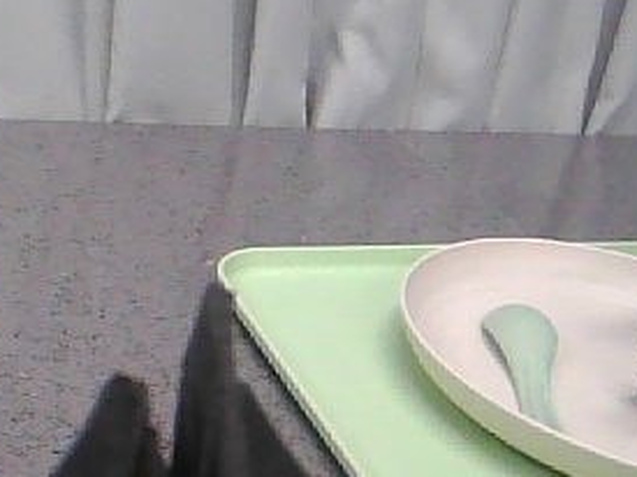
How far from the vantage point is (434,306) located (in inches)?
23.35

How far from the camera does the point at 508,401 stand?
21.20 inches

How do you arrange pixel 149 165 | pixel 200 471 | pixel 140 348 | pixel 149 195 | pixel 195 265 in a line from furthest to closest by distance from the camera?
pixel 149 165 > pixel 149 195 > pixel 195 265 > pixel 140 348 > pixel 200 471

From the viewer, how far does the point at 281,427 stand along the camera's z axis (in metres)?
0.498

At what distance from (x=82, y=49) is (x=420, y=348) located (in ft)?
1.288

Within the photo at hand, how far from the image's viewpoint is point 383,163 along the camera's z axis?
84.5 cm

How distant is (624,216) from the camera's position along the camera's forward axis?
2.691 feet

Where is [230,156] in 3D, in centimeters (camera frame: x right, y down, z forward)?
(-6.2, -5.8, 80.0)

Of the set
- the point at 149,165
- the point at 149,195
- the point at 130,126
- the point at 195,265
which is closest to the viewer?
the point at 195,265

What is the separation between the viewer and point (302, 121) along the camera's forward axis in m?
0.890

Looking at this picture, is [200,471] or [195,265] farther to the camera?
[195,265]

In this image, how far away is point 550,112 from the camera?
0.983 metres

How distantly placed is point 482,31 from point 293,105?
16.4 centimetres

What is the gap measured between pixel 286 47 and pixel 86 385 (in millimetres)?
419

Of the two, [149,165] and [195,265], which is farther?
[149,165]

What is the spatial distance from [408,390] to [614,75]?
54.1 centimetres

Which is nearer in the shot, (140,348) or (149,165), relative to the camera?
(140,348)

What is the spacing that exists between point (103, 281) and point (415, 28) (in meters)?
0.401

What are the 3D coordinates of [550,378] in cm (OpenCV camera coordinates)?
(10.9, 6.6, 56.1)

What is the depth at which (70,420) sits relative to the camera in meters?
0.472

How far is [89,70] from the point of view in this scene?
2.639 feet

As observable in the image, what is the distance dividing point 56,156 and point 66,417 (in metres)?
0.307

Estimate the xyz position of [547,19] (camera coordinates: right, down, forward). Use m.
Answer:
(0.183, -0.177, 0.939)
